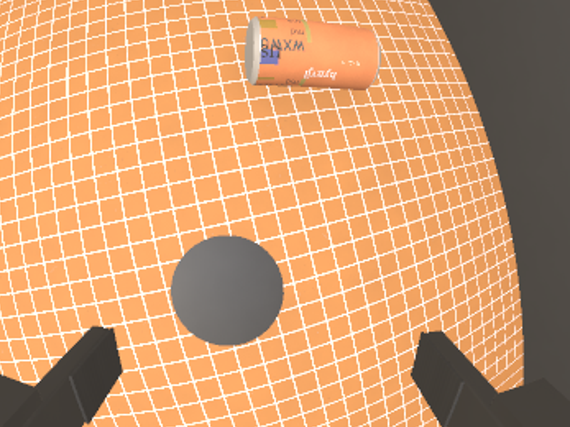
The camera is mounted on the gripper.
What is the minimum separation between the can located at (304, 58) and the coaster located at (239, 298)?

5.4 inches.

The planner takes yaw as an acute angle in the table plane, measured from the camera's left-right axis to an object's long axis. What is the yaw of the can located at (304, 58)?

5 degrees.

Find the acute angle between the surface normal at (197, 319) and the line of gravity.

0 degrees.

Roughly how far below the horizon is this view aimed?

75 degrees.

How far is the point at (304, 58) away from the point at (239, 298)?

8.5 inches.

